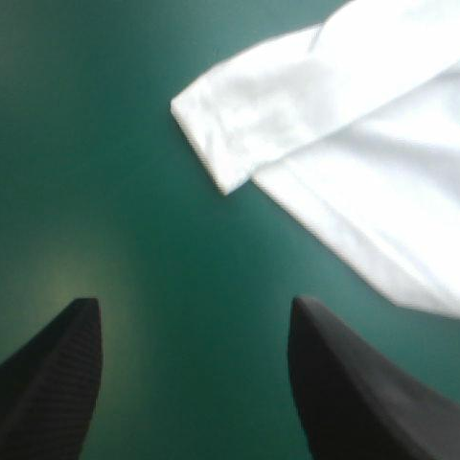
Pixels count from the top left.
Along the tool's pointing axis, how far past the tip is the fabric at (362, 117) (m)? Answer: 0.158m ahead.
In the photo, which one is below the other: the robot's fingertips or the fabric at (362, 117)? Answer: The robot's fingertips appear below the fabric at (362, 117) in the photo.
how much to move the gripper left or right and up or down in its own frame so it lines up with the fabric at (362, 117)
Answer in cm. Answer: It's 9.2cm to the right and 2.5cm up in the gripper's frame.
